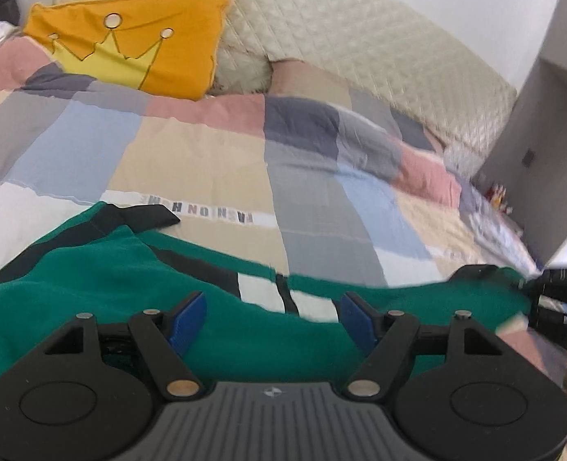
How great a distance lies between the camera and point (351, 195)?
61.1 cm

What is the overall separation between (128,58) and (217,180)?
0.46 metres

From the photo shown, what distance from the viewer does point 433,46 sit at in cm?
87.1

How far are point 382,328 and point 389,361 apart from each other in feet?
0.11

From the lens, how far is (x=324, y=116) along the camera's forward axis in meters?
0.67

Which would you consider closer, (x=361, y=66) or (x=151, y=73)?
(x=151, y=73)

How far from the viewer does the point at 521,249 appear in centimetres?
84.8

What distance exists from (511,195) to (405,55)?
1.08 metres

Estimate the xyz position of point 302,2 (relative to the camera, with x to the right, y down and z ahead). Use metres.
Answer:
(0.064, -0.696, 0.757)

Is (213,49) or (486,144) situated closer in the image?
(213,49)

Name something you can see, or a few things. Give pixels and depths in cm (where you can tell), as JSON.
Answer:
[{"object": "quilted cream headboard", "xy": [357, 43], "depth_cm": 85.2}, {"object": "patchwork bedspread", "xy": [201, 166], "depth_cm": 48.2}, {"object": "orange crown pillow", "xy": [132, 47], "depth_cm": 60.6}, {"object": "green garment", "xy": [111, 280]}]

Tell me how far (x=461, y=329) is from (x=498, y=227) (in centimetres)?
102.5

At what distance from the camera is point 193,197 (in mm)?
418

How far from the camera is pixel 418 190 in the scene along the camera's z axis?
742mm

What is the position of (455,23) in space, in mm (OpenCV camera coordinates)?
(686, -809, 866)

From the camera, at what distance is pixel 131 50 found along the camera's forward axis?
23.82 inches

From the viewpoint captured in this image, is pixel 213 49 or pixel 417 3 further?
pixel 417 3

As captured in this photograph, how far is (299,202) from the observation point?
510 mm
